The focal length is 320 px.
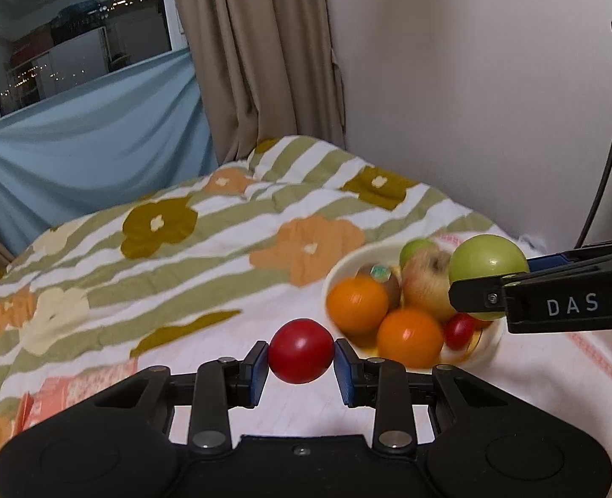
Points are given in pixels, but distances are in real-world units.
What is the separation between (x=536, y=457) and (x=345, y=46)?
4.986 feet

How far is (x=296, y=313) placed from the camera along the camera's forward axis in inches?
13.94

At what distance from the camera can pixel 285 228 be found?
0.831 meters

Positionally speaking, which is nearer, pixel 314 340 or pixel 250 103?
pixel 314 340

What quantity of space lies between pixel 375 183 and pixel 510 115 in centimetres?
50.1

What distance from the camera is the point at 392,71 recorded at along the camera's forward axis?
1.072 metres

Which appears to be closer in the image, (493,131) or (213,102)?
(493,131)

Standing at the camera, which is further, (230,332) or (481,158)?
(481,158)

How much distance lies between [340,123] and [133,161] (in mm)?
987

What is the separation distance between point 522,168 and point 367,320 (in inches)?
33.94

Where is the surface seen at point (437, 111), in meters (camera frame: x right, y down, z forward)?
(0.467, -0.502, 0.993)

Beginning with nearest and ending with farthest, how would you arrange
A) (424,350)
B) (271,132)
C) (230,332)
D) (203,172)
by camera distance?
1. (424,350)
2. (230,332)
3. (271,132)
4. (203,172)

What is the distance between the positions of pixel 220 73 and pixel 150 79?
350mm

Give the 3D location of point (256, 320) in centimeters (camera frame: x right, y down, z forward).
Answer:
(-5.7, 8.1, 35.4)

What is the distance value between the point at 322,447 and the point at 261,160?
1221 mm

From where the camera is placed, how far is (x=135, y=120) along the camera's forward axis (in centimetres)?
117.3

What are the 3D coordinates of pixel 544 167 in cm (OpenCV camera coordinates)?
(70.0, -25.8, 71.7)

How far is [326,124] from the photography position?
1.465m

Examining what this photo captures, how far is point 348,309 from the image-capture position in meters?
0.275

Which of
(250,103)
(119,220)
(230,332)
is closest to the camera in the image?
(230,332)

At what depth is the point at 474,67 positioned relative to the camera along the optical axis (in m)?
0.775

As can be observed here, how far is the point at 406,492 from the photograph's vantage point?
4.2cm

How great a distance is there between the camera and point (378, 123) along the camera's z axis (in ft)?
4.188
